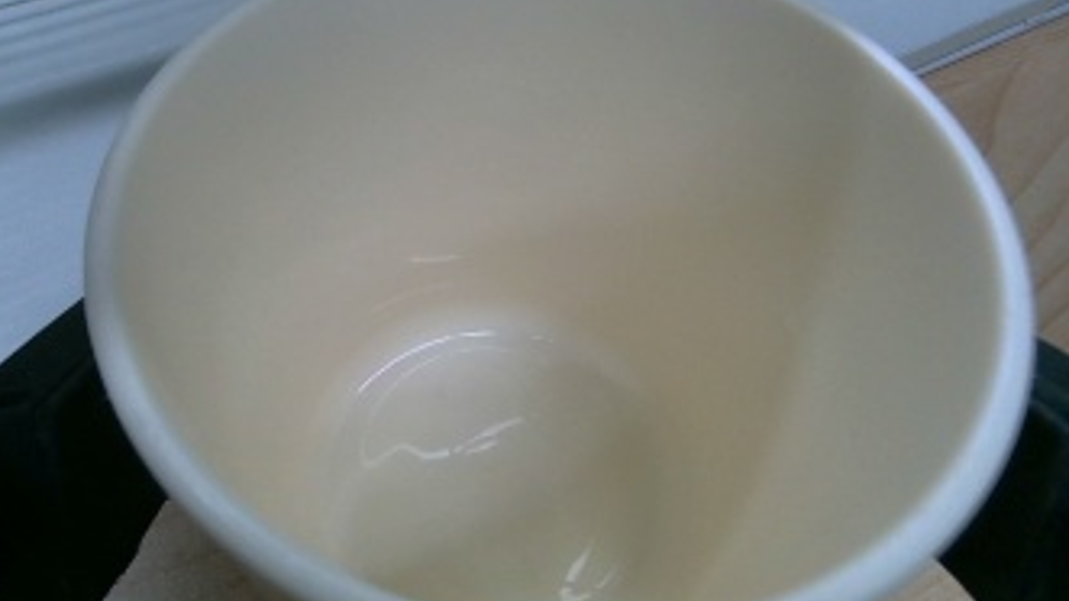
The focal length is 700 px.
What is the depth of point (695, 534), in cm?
9.6
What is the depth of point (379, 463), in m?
0.113
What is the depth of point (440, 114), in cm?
10.2
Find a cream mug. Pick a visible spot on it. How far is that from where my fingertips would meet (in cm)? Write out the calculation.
Where the fingertips would meet: pixel (496, 295), depth ≈ 11.4 cm
Cream mug: pixel (563, 321), depth ≈ 12.9 cm
Forward = object depth - fingertip depth = 12.9 - 11.4 = 1.5 cm
Right of the fingertips ≈ 1.4 cm
Down from the fingertips ≈ 0.6 cm
Distance = √(forward² + right² + down²) = √(1.5² + 1.4² + 0.6²) = 2.1 cm
